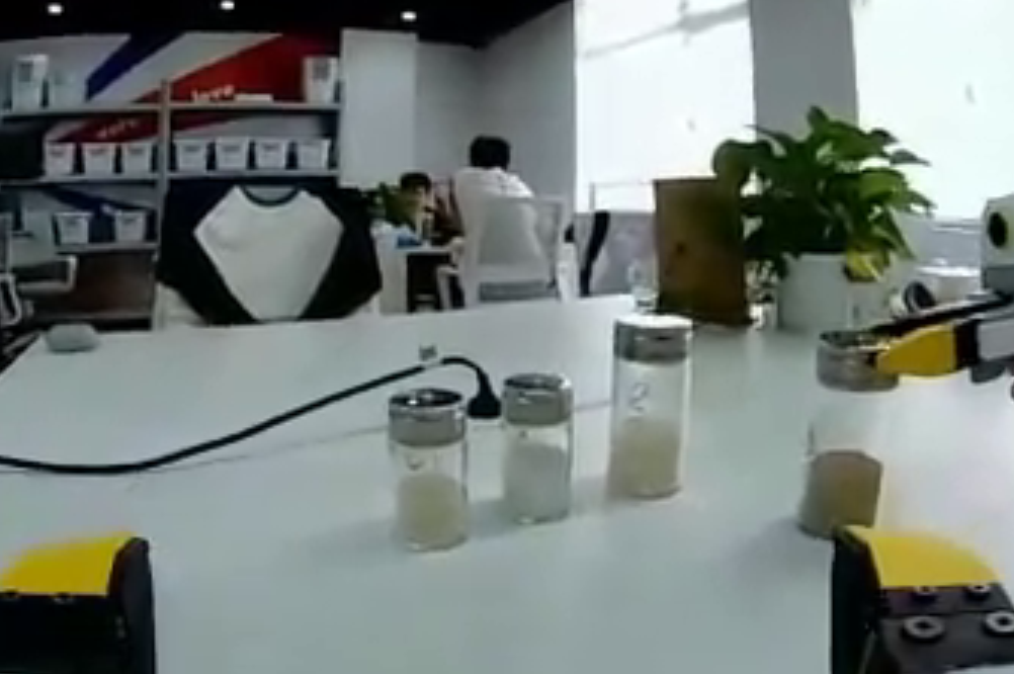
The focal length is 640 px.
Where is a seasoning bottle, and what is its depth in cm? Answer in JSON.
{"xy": [648, 344], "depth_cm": 40.3}
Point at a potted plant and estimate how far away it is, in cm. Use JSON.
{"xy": [818, 195], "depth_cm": 89.4}
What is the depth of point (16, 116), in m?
3.924
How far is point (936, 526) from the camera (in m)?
0.314
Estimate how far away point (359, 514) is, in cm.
39.1
